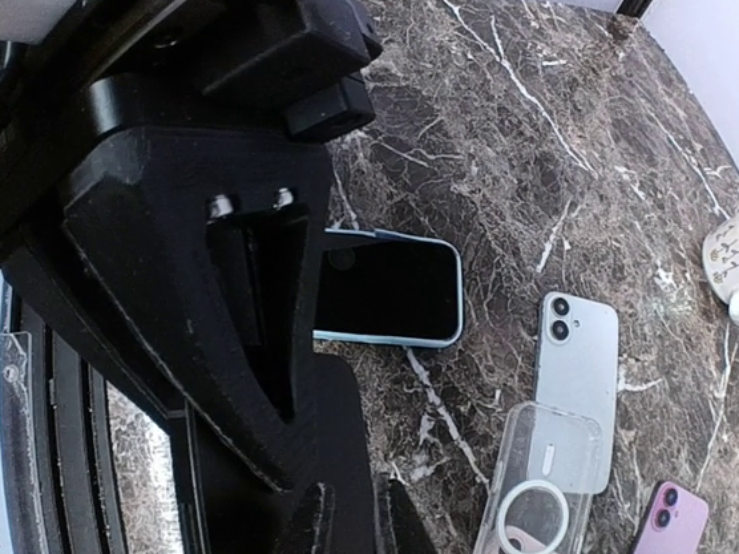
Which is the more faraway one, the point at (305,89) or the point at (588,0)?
Farther: the point at (588,0)
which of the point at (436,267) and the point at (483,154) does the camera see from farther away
The point at (483,154) sits farther back.
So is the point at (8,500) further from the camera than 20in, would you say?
No
